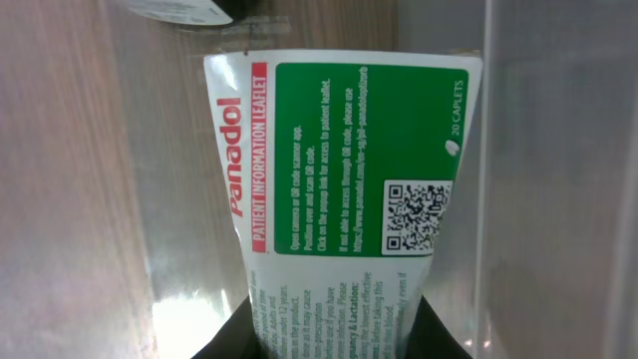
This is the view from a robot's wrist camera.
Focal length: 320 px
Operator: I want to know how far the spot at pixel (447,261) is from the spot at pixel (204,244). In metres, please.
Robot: About 0.110 m.
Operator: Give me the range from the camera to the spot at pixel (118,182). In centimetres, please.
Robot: About 13.9 cm.
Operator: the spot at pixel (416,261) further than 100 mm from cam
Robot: No.
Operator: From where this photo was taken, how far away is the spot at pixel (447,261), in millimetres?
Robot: About 148 mm.
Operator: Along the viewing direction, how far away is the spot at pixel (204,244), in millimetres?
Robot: About 145 mm.
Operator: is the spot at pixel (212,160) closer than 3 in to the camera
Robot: No.
